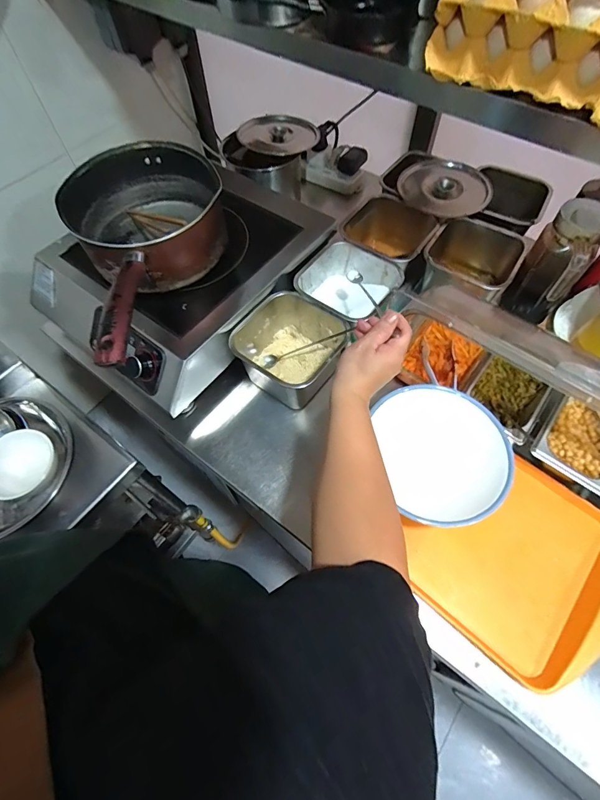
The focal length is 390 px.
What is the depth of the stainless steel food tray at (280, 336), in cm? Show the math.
Opposite edges: (244, 318), (331, 376)
Actual span ≈ 17.4 cm
Span in the image = √((331 − 244)² + (376 − 318)²) = 105 px
Distance from the camera = focal length × actual span ÷ span in the image = 390 × 17.4 ÷ 105 = 64.6 cm
